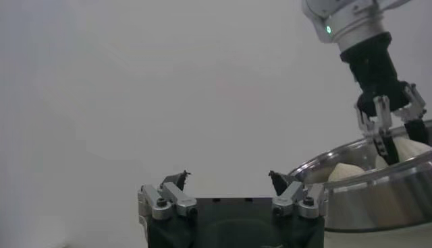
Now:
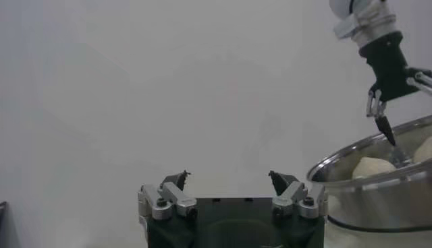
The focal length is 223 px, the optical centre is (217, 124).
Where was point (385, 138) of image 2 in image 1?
[359, 146]
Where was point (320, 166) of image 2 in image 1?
[298, 170]
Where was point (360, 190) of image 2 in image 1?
[332, 192]
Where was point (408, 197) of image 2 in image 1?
[373, 199]
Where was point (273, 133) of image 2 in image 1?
[256, 137]
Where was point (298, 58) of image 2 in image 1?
[283, 66]
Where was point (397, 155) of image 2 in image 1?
[369, 162]
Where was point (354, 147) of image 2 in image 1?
[330, 154]
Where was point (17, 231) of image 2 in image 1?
out of view
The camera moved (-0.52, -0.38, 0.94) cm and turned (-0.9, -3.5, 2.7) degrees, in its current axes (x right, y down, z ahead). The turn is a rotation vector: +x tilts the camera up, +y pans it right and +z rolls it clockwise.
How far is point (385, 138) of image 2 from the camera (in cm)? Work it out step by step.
Match in image 1: (359, 146)
Lens distortion: small
Corrected for the turn = (359, 146) rotated by (0.9, 3.5, -2.7) degrees = (380, 136)
Shift in x = 380 - 385 = -5 px, too small to triangulate
Estimated depth: about 47.4 cm
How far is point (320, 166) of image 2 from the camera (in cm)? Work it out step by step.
Match in image 1: (298, 170)
Lens distortion: small
Corrected for the turn = (298, 170) rotated by (0.9, 3.5, -2.7) degrees = (316, 163)
Shift in x = 316 - 320 = -4 px, too small to triangulate
Estimated depth: about 46.6 cm
